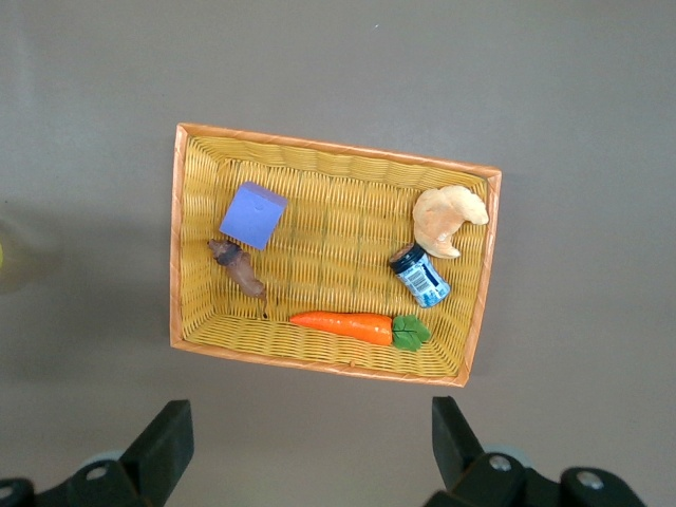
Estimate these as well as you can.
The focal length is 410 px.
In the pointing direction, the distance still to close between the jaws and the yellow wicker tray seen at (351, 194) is 39.9 centimeters.
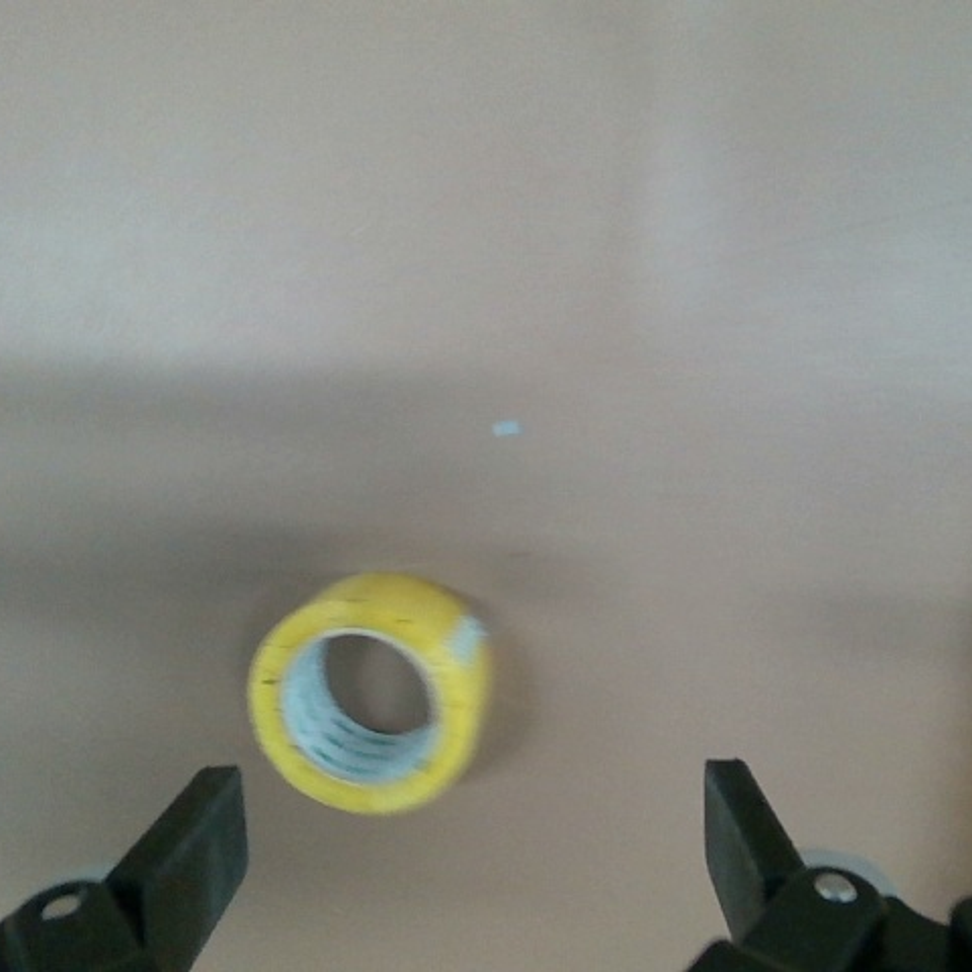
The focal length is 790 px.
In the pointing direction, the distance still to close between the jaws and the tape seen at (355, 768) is 21.4 centimeters.
